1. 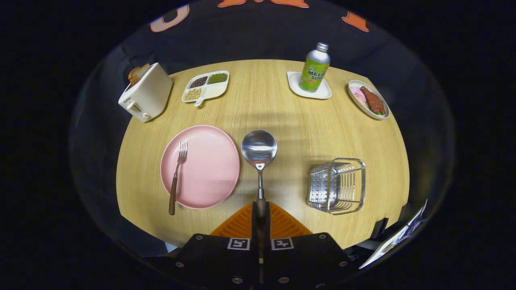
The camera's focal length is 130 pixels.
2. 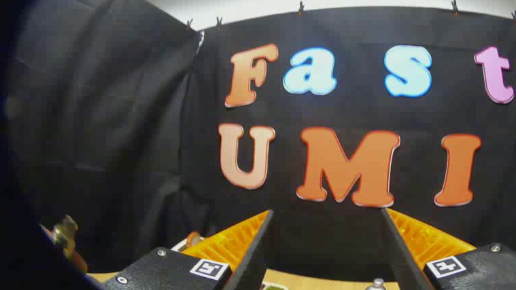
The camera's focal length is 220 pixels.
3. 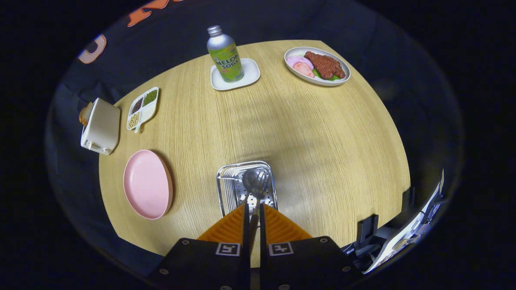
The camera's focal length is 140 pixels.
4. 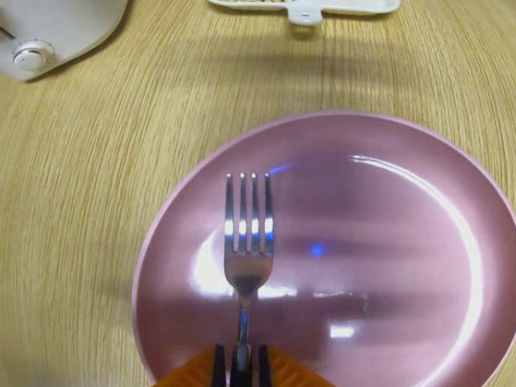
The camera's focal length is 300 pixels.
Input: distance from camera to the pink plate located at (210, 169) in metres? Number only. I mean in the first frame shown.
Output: 0.273
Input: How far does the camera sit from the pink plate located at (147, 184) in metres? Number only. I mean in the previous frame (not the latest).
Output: 0.279
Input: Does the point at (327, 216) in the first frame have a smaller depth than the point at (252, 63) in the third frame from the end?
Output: Yes
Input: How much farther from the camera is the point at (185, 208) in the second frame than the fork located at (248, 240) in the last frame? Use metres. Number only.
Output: 0.792
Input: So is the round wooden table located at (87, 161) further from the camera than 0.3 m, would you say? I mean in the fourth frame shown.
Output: No
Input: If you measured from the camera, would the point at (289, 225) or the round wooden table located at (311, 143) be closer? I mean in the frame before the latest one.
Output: point at (289, 225)
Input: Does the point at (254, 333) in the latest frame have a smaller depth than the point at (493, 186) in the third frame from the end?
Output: Yes
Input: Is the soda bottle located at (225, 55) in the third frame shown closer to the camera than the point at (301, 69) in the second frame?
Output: Yes
